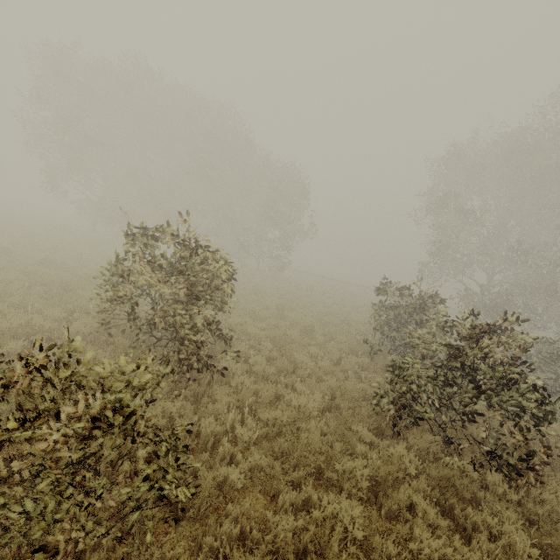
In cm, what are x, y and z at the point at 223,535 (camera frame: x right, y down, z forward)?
(-68, 310, 339)

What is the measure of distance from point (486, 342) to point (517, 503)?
315cm

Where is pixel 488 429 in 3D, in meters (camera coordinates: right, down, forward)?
(4.42, 3.16, 5.93)

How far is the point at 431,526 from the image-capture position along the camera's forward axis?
178 inches

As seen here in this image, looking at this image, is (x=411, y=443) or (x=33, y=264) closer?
(x=411, y=443)

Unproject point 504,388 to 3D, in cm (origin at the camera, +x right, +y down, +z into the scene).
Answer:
(437, 212, 545)

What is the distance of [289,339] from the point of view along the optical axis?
11.0 m

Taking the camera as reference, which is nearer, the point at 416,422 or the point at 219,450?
the point at 219,450

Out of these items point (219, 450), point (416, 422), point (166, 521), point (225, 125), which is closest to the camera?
point (166, 521)

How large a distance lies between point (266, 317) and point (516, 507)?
9.79 m

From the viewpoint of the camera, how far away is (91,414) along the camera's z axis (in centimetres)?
218

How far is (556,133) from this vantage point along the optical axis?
18844mm

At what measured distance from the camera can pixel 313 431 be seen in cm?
566

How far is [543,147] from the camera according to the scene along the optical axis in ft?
63.3

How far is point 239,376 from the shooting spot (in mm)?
7191

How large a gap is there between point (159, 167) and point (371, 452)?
34492mm

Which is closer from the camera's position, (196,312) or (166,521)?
(166,521)

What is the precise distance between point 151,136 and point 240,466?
1225 inches

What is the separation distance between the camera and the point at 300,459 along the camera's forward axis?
189 inches

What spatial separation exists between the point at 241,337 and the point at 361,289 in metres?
33.7

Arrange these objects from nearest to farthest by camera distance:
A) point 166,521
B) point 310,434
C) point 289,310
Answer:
point 166,521, point 310,434, point 289,310

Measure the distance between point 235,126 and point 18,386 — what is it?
100 feet

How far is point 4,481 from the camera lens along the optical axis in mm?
2240
